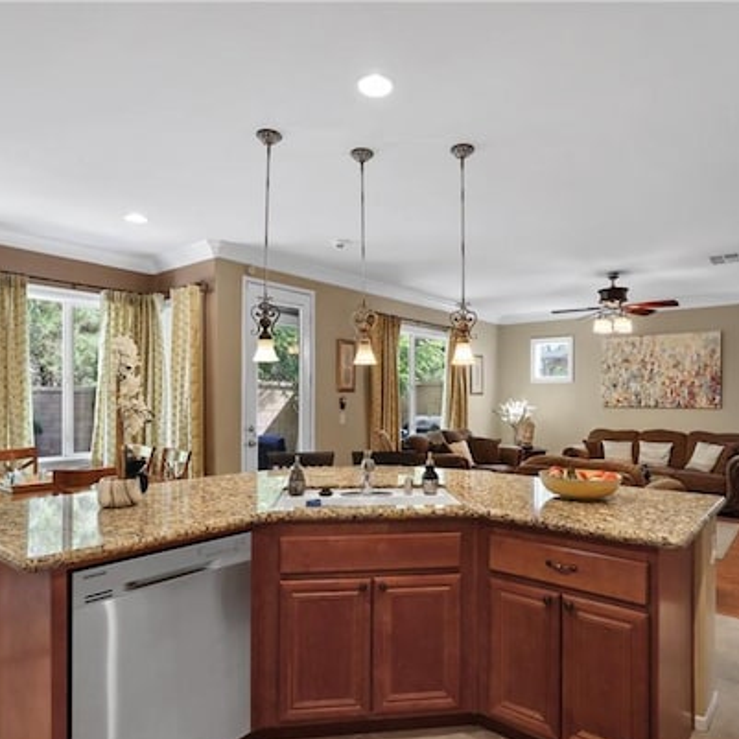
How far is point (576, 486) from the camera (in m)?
2.406
